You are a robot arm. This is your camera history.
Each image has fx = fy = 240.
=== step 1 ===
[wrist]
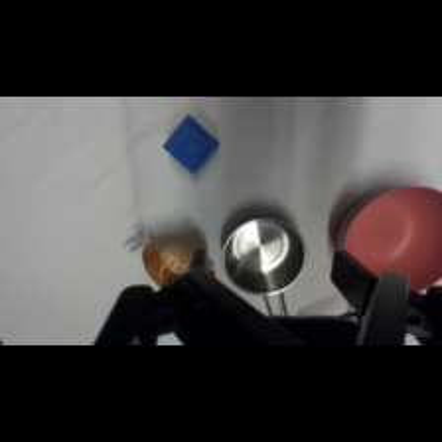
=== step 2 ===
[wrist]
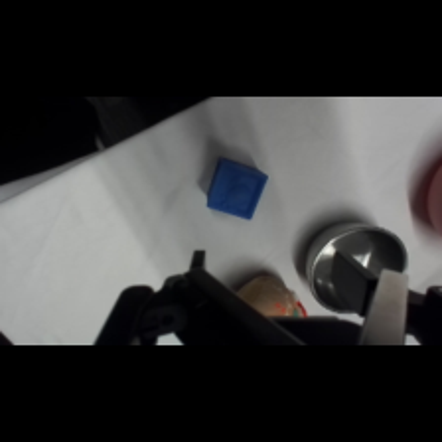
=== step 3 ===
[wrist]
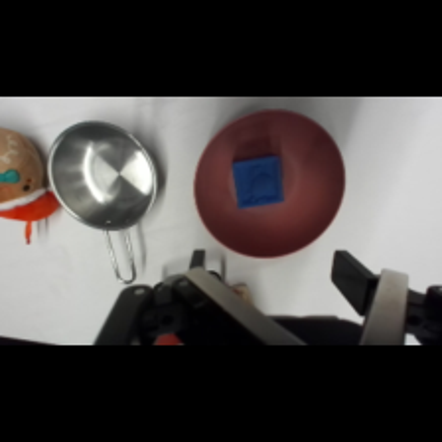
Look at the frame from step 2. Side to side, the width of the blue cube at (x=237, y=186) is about 5.9 cm.
